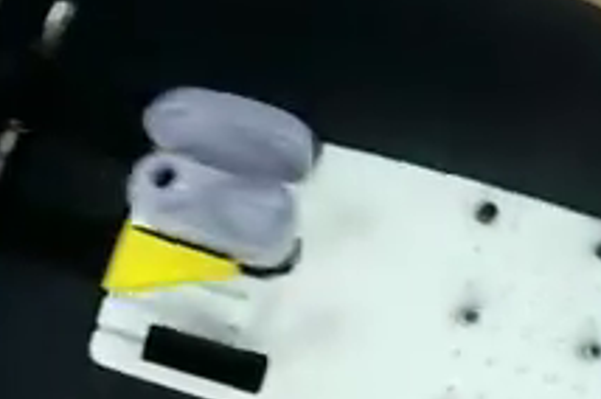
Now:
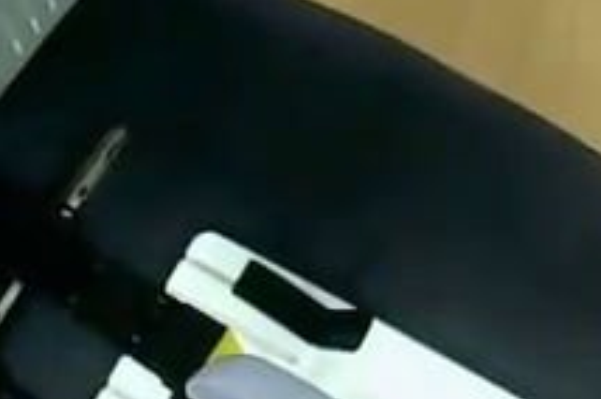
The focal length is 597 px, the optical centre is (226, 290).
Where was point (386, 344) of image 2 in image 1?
[343, 161]
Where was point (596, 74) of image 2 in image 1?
out of view
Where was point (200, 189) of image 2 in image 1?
[158, 82]
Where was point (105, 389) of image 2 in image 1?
[116, 263]
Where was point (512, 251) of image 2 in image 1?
[443, 65]
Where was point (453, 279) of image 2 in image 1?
[396, 98]
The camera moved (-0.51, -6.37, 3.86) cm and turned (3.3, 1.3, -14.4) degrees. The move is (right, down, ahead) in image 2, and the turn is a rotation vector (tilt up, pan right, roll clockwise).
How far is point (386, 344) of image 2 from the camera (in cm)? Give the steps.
Match in image 1: (343, 161)
Lens distortion: small
Without the rotation = (343, 161) rotated by (-3.3, -1.3, 14.4) degrees = (352, 228)
Parallax in y = 228 - 344 = -116 px
Pixels from centre = 228 - 290 = -62 px
Depth = (focal length · move down - pixels from centre · move ahead) / parallax = (597 · (-6.37) - (-62) · 3.86) / (-116) = (-3802.89 - (-239.32)) / (-116) = -3563.57 / (-116) = 30.7 cm
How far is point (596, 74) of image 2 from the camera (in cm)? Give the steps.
Match in image 1: out of view, so can't triangulate
Estimated depth ≈ 119.2 cm
